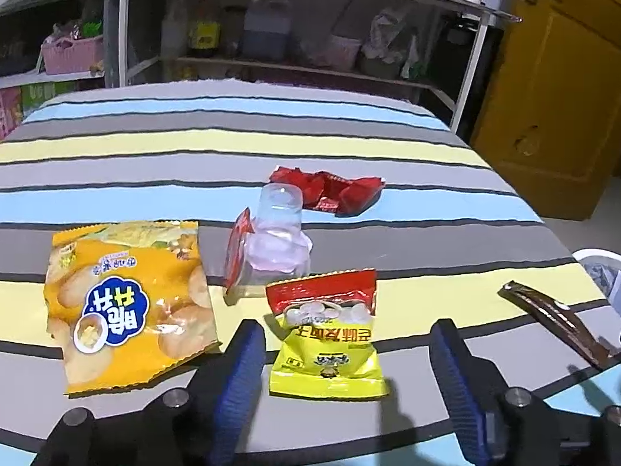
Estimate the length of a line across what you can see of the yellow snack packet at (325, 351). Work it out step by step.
True span ~ 5.8 cm
Edge pixels: (319, 275), (329, 400)
Span in the image = sqrt((329 - 319)**2 + (400 - 275)**2) = 125 px
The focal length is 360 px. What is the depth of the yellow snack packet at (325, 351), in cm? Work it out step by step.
Distance = focal length * true span / span in the image = 360 * 5.8 / 125 = 16.7 cm
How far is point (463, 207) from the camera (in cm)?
30.9
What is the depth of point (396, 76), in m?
1.195
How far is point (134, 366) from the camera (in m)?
0.133
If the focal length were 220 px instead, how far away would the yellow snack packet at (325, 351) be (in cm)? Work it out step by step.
Distance = focal length * true span / span in the image = 220 * 5.8 / 125 = 10.2 cm
